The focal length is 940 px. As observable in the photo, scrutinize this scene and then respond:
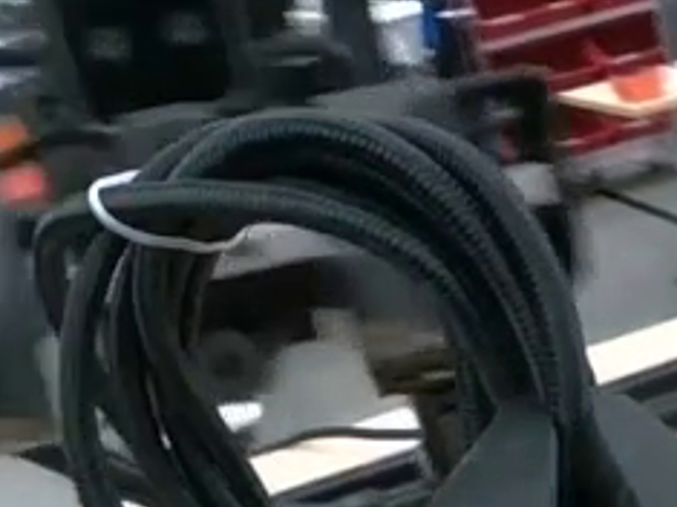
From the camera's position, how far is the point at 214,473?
12.9 centimetres

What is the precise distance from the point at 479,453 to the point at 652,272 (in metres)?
3.17

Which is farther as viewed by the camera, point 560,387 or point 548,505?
point 560,387

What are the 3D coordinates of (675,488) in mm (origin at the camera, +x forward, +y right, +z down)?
(75, 29, 20)

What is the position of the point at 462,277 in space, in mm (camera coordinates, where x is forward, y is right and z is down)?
(106, 14, 3)

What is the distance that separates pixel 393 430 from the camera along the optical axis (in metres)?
0.66

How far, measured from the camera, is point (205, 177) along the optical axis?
4.41 inches

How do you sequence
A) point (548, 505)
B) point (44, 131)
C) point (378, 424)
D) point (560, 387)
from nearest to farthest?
point (548, 505) < point (560, 387) < point (44, 131) < point (378, 424)

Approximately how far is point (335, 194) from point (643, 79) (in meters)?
2.53

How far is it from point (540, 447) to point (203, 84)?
7.00 inches

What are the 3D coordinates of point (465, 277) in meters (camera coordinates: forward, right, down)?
(0.106, 0.015, 0.003)

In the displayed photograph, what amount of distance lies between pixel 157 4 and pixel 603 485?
19.0 cm

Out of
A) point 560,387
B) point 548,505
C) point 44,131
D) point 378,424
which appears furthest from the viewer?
point 378,424

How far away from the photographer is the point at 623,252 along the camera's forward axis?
11.003 ft

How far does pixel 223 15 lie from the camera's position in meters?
0.24

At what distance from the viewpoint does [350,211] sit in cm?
10.8

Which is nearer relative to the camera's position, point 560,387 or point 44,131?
point 560,387

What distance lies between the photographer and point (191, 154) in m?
0.11

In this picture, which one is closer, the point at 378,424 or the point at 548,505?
the point at 548,505

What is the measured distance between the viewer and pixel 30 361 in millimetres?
207

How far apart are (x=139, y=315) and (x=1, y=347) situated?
9.8cm

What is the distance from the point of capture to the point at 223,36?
24.2 cm
